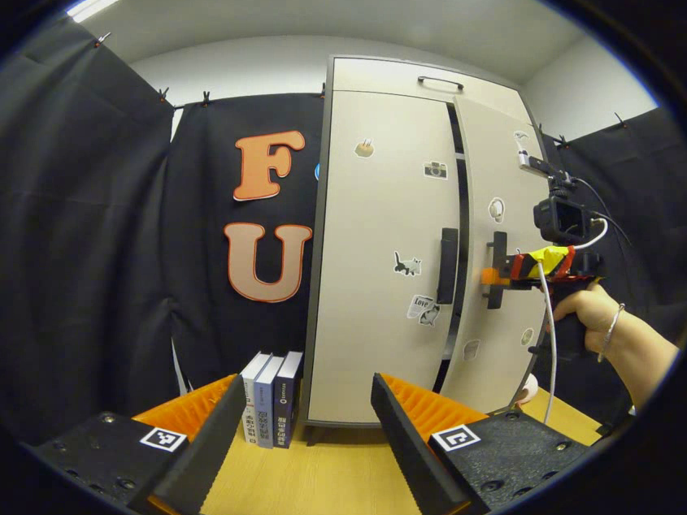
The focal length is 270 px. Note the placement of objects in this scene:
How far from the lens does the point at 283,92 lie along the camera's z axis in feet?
3.096

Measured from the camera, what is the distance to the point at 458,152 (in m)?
0.470

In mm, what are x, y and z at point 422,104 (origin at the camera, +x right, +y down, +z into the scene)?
(190, -382, 469)

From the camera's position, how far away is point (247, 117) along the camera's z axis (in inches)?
35.52

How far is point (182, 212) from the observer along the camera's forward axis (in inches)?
33.91

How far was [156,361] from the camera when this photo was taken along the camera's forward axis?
2.415 ft

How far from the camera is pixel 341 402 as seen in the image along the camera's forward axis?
1.582 feet

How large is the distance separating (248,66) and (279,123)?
1.805 ft

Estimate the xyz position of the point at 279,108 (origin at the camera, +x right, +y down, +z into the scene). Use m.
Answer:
(-0.252, -0.723, 0.913)

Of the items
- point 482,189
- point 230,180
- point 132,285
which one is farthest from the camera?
point 230,180

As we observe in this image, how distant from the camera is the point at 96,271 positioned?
48.9 cm

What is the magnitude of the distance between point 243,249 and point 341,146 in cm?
61.3

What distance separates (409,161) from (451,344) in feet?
1.385

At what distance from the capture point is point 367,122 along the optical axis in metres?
0.465

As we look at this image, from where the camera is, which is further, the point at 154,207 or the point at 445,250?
the point at 154,207

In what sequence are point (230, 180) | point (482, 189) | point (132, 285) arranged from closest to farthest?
point (482, 189)
point (132, 285)
point (230, 180)

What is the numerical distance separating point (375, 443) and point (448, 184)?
72.3cm

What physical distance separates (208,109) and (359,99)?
0.855 m

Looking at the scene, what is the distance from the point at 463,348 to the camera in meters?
0.428

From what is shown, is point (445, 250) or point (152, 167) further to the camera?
point (152, 167)

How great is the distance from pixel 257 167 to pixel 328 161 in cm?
56.0

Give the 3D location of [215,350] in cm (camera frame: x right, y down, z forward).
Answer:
(-53.8, 46.3, 95.3)

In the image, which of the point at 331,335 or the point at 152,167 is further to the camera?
the point at 152,167
